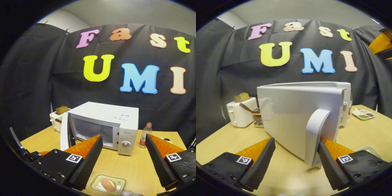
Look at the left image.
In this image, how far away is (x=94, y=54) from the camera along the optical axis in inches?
33.19

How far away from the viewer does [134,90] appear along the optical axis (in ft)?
2.375

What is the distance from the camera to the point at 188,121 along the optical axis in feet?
1.515

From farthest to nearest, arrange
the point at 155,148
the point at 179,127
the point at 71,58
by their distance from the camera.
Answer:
1. the point at 71,58
2. the point at 179,127
3. the point at 155,148

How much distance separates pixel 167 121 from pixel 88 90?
34.39 inches

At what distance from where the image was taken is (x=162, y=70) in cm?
58.7

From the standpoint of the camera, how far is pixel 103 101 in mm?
859

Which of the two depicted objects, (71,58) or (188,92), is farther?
(71,58)

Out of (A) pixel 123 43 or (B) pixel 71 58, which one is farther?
(B) pixel 71 58

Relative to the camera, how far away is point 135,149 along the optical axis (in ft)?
1.397

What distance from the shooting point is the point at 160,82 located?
0.609m

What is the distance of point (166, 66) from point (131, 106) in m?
0.563

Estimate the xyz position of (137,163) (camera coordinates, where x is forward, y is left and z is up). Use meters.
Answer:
(0.305, -0.176, -0.404)

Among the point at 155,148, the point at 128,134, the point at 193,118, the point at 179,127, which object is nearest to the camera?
the point at 155,148

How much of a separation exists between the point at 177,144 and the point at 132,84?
0.690 m

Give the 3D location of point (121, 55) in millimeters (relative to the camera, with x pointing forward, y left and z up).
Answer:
(735, -199, 467)

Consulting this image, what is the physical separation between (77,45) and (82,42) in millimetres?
84

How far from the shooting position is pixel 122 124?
35.3 centimetres

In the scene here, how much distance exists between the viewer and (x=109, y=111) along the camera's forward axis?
52.9 cm

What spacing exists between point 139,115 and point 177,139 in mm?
438

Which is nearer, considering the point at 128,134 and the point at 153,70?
the point at 128,134

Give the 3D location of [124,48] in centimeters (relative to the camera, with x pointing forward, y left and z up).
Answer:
(71.1, -22.0, 57.2)

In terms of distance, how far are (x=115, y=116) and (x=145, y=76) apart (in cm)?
51.2
